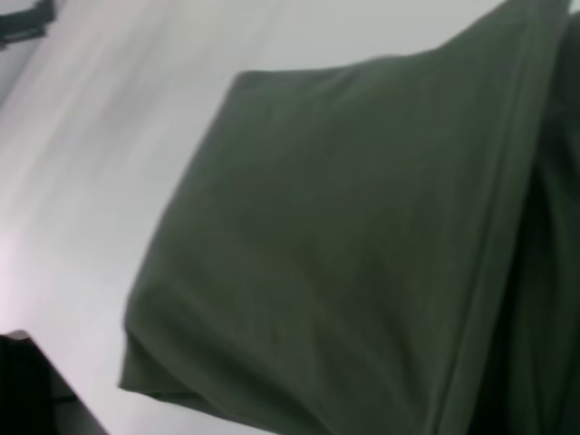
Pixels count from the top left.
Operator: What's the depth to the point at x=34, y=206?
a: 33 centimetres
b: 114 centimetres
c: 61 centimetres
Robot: c
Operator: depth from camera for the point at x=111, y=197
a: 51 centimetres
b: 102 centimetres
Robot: a
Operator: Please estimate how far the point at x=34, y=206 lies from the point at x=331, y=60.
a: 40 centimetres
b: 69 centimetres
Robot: a
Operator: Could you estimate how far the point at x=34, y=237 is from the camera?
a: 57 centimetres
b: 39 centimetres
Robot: a
